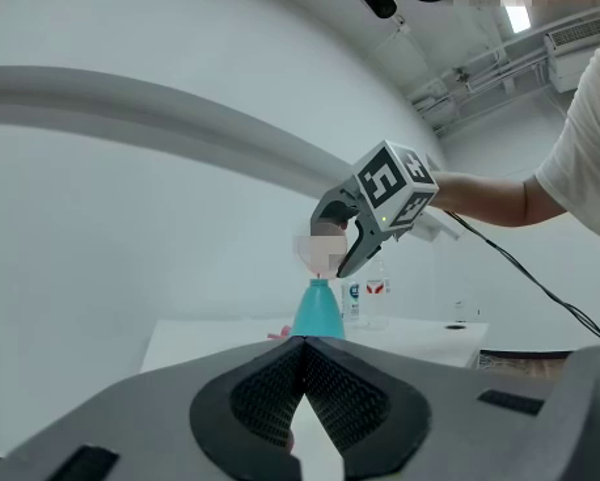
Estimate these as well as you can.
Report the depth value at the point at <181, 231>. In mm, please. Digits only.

640

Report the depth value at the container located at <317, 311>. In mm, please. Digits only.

237

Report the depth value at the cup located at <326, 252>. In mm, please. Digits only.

296

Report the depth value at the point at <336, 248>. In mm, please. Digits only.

298

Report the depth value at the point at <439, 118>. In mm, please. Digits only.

2339

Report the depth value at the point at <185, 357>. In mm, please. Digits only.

281

